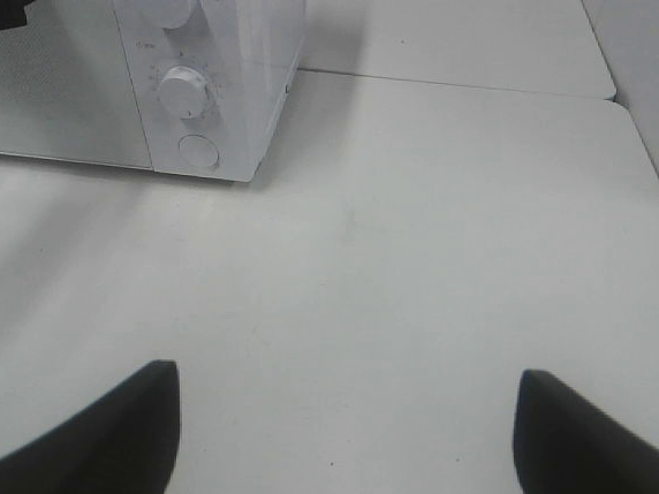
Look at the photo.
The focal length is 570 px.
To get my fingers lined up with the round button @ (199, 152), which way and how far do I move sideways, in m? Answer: That's 0.128 m left.
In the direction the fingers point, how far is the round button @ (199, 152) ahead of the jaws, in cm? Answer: Around 40.9 cm forward.
